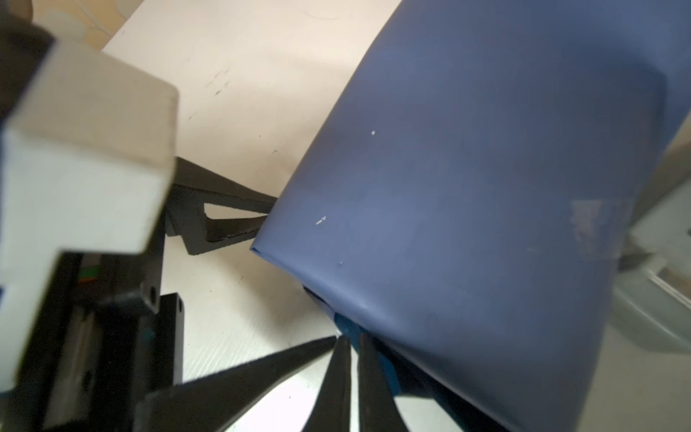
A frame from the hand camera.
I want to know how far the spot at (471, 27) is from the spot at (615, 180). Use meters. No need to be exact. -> Approx. 0.10 meters.
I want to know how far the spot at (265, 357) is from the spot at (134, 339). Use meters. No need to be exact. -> Approx. 0.06 meters.
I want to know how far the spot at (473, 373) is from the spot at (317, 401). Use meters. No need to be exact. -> Approx. 0.06 meters.
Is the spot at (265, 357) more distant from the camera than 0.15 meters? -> No.
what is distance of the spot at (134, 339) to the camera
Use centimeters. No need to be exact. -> Approx. 10 centimeters.
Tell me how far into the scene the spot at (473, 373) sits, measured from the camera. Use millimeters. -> Approx. 84 millimeters.
